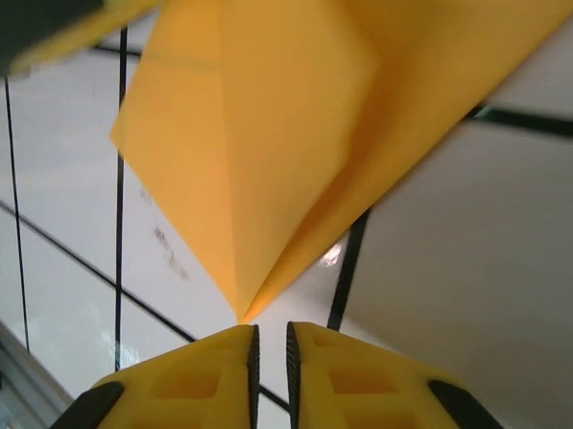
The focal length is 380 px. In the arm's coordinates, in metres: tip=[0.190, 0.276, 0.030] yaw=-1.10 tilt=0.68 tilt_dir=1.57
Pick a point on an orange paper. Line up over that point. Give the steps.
Orange paper: at (292, 88)
Spot straight below the gripper: (315, 310)
Offset right in the picture ≈ -0.004 m
Offset up in the picture ≈ 0.062 m
Picture right, in the arm's axes = (cos(yaw), sin(yaw)) = (cos(-1.10), sin(-1.10)) = (0.454, -0.891)
Picture up, in the arm's axes = (-sin(yaw), cos(yaw)) = (0.891, 0.454)
Move = offset right × picture right + offset up × picture up = -0.004 × (0.454, -0.891) + 0.062 × (0.891, 0.454) = (0.053, 0.032) m
Target = tip + move = (0.190, 0.276) + (0.053, 0.032) = (0.243, 0.308) m
Distance to move = √(0.053² + 0.032²) = 0.062 m
Already lined up (within 0.02 m)? 0.062 ≥ 0.02, so no
